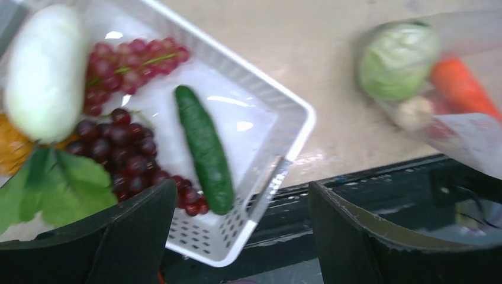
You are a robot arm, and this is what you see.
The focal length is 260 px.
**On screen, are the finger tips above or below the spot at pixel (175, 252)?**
Above.

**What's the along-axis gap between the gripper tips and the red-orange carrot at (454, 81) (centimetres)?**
Approx. 18.8 cm.

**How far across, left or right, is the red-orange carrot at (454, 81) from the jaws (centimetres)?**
Right by 25.8 cm.

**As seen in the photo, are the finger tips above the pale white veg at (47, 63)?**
No.

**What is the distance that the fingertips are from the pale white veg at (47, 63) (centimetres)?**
Approx. 19.9 cm.

